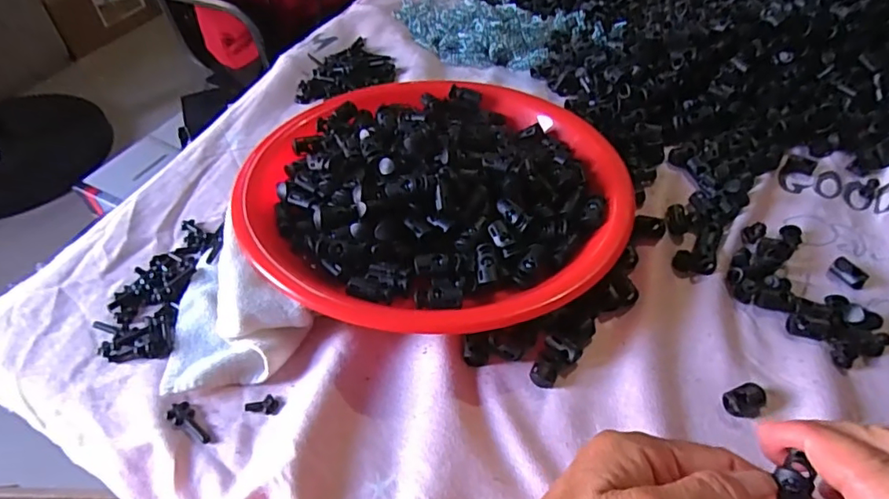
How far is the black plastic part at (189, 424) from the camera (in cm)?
28.6
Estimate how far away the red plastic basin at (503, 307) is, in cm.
37.1
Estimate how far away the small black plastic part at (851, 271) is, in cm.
34.6
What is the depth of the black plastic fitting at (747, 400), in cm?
28.9
